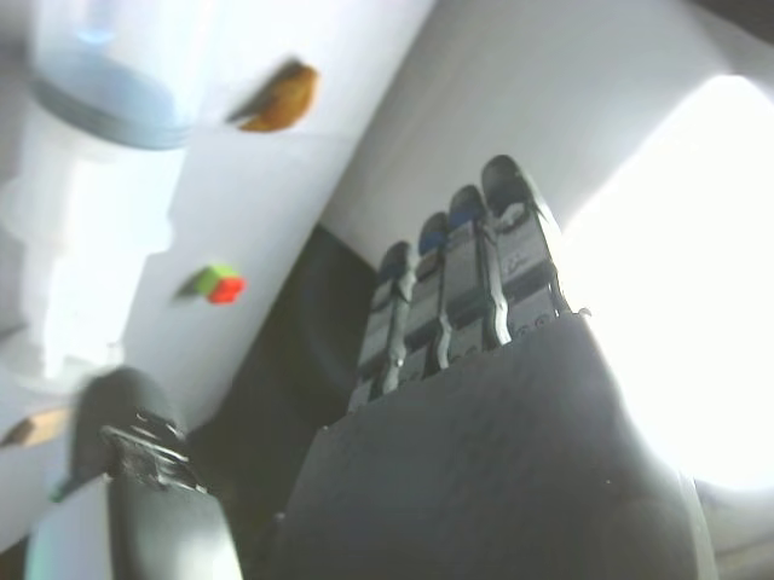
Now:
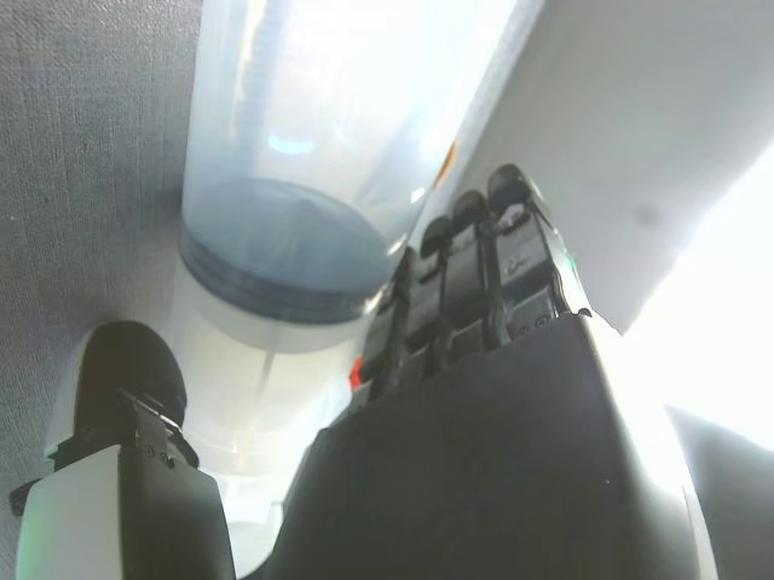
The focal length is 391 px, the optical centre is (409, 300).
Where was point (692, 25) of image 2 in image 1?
[570, 58]
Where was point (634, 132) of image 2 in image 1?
[519, 141]
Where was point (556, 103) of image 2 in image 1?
[461, 105]
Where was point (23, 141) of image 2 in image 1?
out of view
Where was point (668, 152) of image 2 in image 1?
[543, 163]
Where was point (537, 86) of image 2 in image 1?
[447, 87]
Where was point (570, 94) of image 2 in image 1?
[472, 99]
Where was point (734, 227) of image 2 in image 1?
[590, 235]
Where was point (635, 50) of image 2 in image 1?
[525, 71]
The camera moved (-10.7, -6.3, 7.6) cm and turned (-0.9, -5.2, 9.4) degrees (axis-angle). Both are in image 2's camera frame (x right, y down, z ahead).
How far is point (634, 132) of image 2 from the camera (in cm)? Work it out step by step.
Same point in image 1: (519, 141)
Lens distortion: small
Corrected for the turn = (519, 141) rotated by (0.9, 5.2, -9.4) degrees = (530, 110)
Shift in x = 530 - 634 = -104 px
Pixels from centre = 530 - 409 = 121 px
Depth = (focal length · move right - pixels from centre · move ahead) / shift = (391 · (-10.7) - 121 · 7.6) / (-104) = (-4183.7 - 919.6) / (-104) = -5103.3 / (-104) = 49.1 cm
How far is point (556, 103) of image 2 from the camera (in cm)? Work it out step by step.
Same point in image 1: (461, 105)
Lens distortion: small
Corrected for the turn = (461, 105) rotated by (0.9, 5.2, -9.4) degrees = (464, 86)
Shift in x = 464 - 556 = -92 px
Pixels from centre = 464 - 409 = 55 px
Depth = (focal length · move right - pixels from centre · move ahead) / shift = (391 · (-10.7) - 55 · 7.6) / (-92) = (-4183.7 - 418) / (-92) = -4601.7 / (-92) = 50.0 cm
